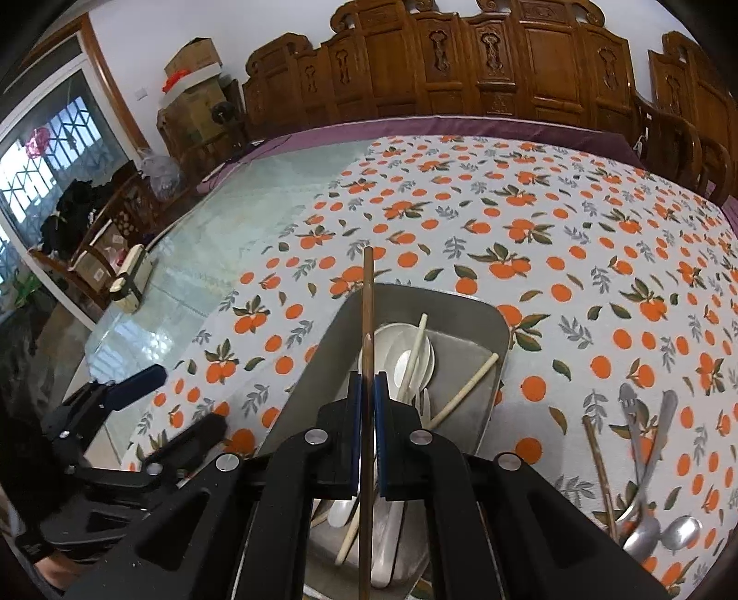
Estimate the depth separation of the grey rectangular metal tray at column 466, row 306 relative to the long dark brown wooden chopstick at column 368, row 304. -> Roughly 4.5 centimeters farther from the camera.
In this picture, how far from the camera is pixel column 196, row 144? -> About 133.1 centimeters from the camera.
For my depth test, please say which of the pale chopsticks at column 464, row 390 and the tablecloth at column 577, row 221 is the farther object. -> Looks like the tablecloth.
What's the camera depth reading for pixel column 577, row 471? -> Somewhere near 13.5 centimeters.
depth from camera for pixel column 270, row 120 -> It's roughly 140.2 centimeters from the lens.
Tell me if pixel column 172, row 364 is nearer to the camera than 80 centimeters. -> yep
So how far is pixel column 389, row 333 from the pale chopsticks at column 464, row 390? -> Roughly 7.2 centimeters.
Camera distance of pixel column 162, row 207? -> I'd say 118.4 centimeters.
